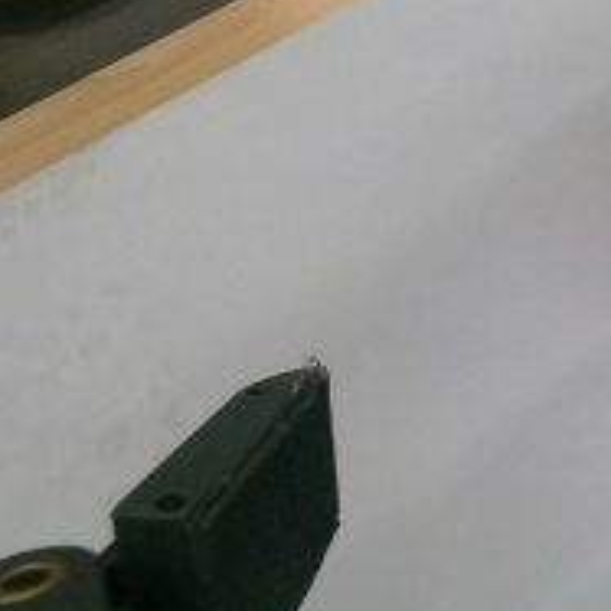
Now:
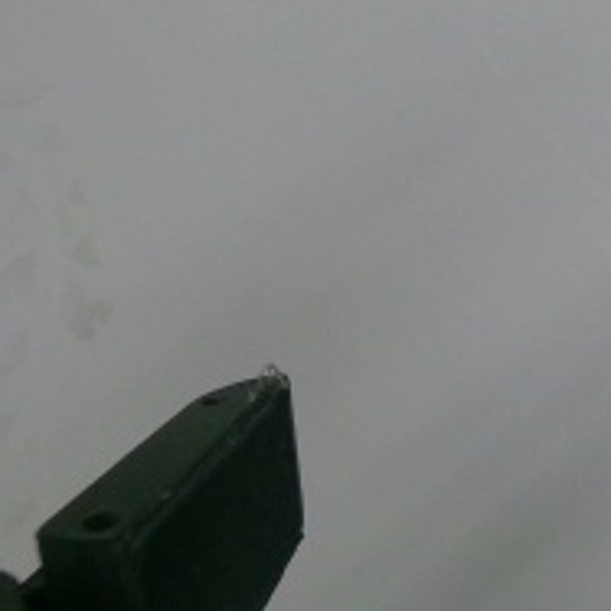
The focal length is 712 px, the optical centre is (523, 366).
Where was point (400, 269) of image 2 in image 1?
[438, 436]
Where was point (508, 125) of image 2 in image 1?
[527, 313]
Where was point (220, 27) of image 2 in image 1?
[288, 230]
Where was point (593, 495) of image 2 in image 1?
out of view
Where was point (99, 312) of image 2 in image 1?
hidden
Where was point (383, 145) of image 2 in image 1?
[424, 329]
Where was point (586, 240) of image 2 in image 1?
[594, 411]
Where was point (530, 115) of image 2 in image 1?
[546, 305]
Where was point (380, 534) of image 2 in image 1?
out of view
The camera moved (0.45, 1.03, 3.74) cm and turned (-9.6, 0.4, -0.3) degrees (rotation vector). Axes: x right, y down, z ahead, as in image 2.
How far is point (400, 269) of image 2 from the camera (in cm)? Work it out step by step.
Match in image 1: (438, 436)
Lens distortion: small
Corrected for the turn = (438, 436) rotated by (9.6, -0.4, 0.3) degrees = (433, 316)
Disparity in y = 316 - 269 = 47 px
Pixels from centre = 316 - 366 = -50 px
Depth = (focal length * move down - pixels from centre * move ahead) / disparity = (712 * 1.03 - (-50) * 3.74) / 47 = (733.36 - (-187)) / 47 = 920.36 / 47 = 19.6 cm
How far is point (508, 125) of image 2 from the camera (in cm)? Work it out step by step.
Match in image 1: (527, 313)
Lens distortion: small
Corrected for the turn = (527, 313) rotated by (9.6, -0.4, 0.3) degrees = (523, 190)
Disparity in y = 190 - 125 = 65 px
Pixels from centre = 190 - 366 = -176 px
Depth = (focal length * move down - pixels from centre * move ahead) / disparity = (712 * 1.03 - (-176) * 3.74) / 65 = (733.36 - (-658.24)) / 65 = 1391.6 / 65 = 21.4 cm
